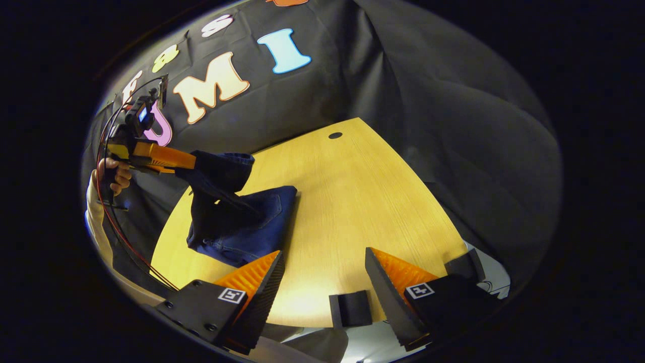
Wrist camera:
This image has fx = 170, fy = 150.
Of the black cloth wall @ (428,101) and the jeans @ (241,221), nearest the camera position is the jeans.
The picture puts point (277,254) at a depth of 0.134 m.
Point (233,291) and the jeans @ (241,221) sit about 0.299 m from each other.
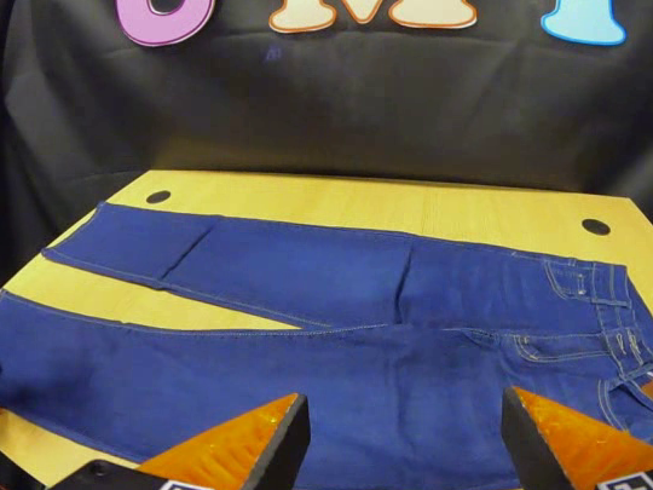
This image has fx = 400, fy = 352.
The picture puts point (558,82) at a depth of 0.523 m.
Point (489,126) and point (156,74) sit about 0.651 m from each other.
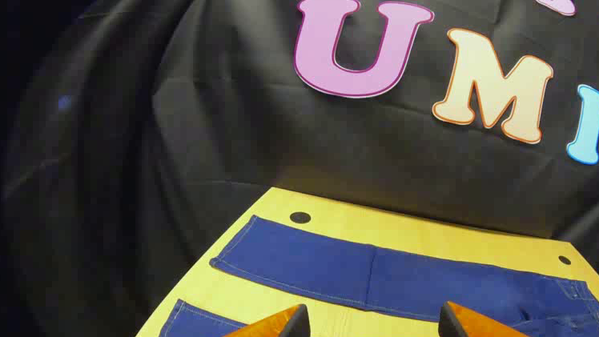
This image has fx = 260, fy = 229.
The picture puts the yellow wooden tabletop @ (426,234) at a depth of 0.536 m.
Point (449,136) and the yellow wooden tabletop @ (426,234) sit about 0.280 m from each other.
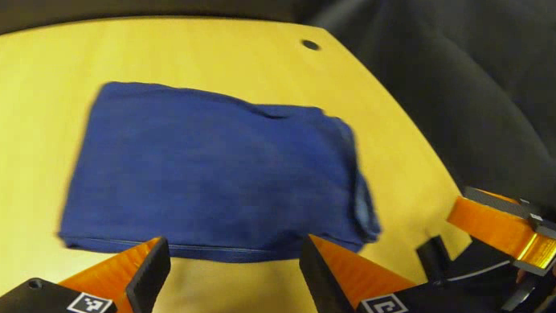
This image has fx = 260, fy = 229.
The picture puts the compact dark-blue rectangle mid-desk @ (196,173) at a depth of 0.267 m.
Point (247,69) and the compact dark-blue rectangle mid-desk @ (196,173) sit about 0.267 m from each other.
